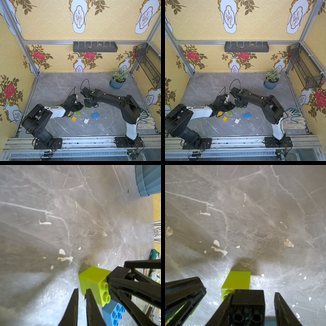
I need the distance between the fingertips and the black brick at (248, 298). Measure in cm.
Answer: 2.0 cm in a straight line.
